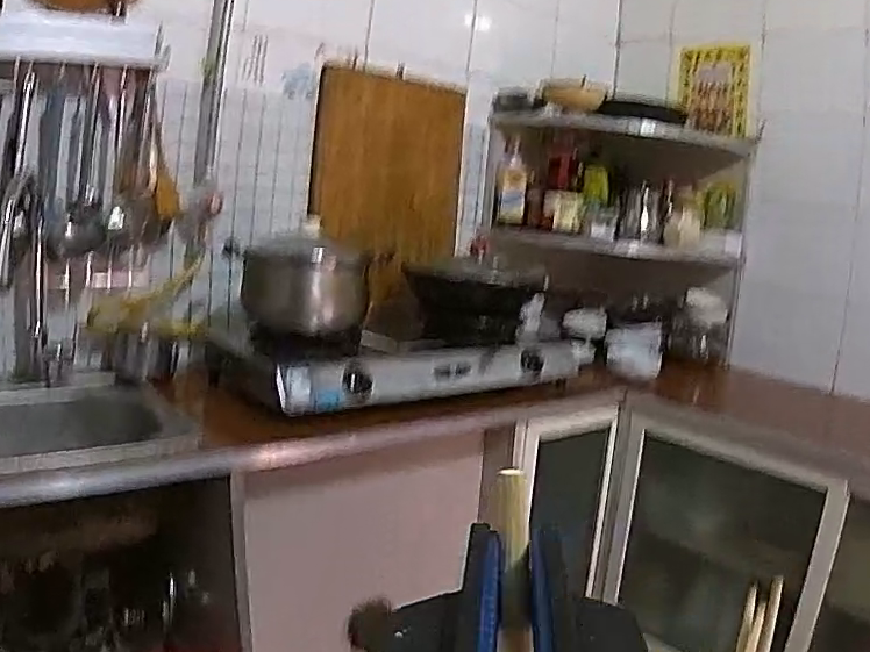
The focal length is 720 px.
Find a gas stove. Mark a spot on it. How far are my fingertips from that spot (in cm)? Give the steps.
Where the fingertips would meet: at (511, 557), depth ≈ 13.1 cm
Gas stove: at (296, 377), depth ≈ 110.6 cm
Forward = object depth - fingertip depth = 110.6 - 13.1 = 97.5 cm
Right of the fingertips ≈ -34.3 cm
Down from the fingertips ≈ -2.3 cm
Total distance = √(forward² + right² + down²) = √(97.5² + (-34.3)² + (-2.3)²) = 103.4 cm
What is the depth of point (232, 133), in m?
1.423
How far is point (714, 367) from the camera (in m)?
1.975
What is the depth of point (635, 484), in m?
1.614
